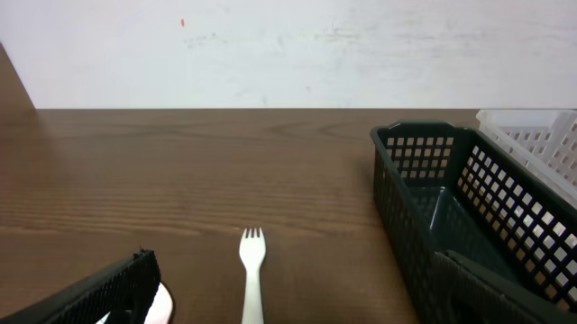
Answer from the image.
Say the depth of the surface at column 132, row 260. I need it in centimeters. roughly 8.6cm
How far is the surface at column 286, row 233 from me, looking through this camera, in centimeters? roughly 32.2cm
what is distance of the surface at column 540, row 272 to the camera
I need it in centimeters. roughly 24.5cm
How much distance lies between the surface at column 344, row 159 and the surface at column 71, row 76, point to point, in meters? roughly 0.569m
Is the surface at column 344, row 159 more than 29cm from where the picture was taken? yes
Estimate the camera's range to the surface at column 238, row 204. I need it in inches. roughly 14.2in
